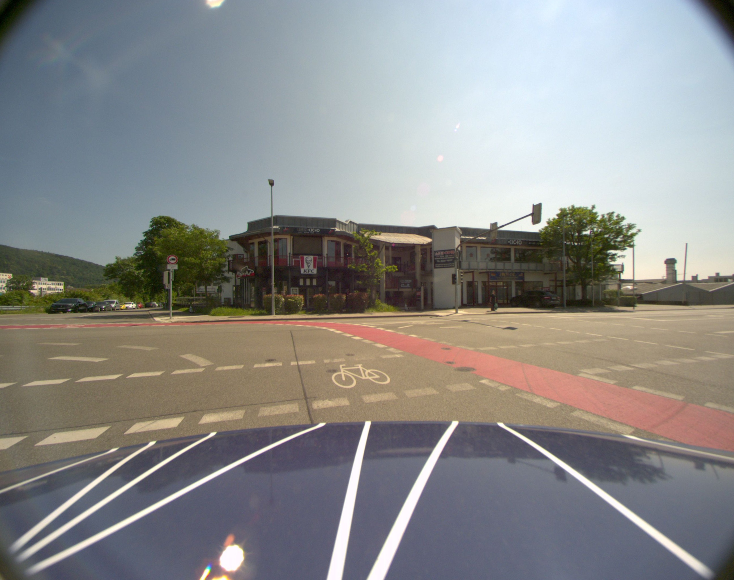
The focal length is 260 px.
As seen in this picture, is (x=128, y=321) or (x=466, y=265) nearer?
(x=128, y=321)

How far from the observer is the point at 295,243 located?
24.0 meters

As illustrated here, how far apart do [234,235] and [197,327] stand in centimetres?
1242

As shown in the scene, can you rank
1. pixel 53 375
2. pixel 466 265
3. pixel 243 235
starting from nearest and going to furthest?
1. pixel 53 375
2. pixel 243 235
3. pixel 466 265

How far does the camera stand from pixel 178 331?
11432 millimetres

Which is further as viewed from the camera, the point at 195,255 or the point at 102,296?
the point at 102,296

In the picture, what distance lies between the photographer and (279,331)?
11.0 meters

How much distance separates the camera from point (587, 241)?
26647mm

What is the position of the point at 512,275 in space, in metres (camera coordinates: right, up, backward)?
(15.97, 1.98, -28.59)

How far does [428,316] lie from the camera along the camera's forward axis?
18.4 m

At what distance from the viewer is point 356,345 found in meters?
7.92

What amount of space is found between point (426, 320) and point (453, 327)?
12.9ft

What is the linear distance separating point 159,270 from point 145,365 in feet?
112

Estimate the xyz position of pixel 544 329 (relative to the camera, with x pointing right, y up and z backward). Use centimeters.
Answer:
(727, -150, -1065)

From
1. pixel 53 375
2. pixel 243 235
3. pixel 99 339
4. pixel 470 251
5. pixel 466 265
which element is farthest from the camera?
pixel 470 251

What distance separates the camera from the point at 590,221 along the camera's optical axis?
85.5ft

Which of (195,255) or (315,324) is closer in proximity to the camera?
(315,324)

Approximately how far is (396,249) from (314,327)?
2308 centimetres

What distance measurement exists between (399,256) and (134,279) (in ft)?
226

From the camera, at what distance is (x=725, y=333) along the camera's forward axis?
31.2 ft

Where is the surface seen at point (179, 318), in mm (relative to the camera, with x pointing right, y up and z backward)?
(-12935, -1772, -17616)

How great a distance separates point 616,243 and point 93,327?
40.5m

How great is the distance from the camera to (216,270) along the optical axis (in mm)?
21633
